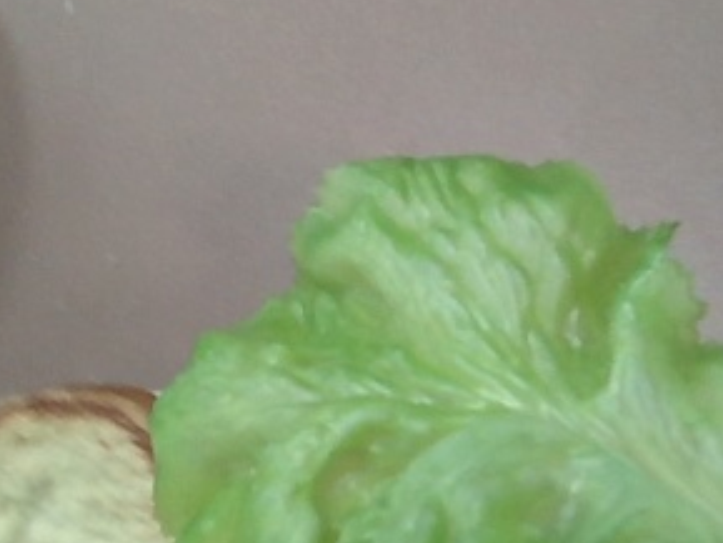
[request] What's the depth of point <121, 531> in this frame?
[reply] 23.8 centimeters, roughly.
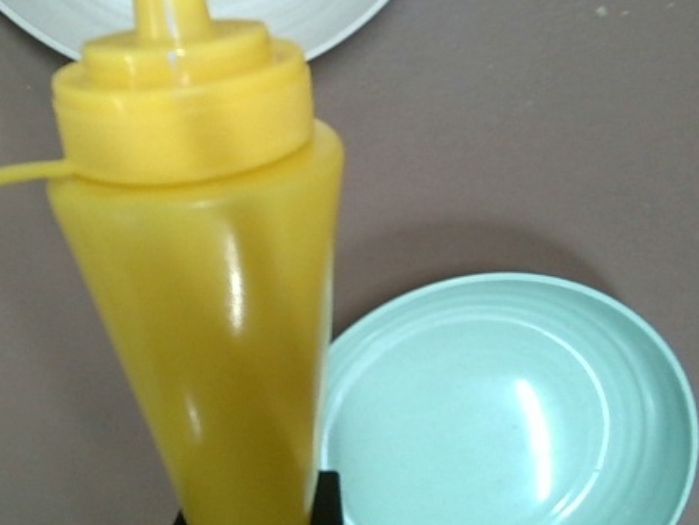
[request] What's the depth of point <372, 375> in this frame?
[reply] 29.2 centimeters, roughly.
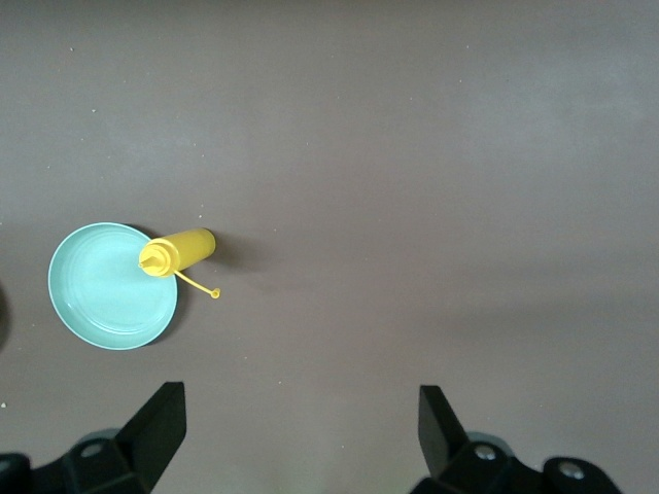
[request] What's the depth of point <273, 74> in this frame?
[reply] 56.8 centimeters, roughly.
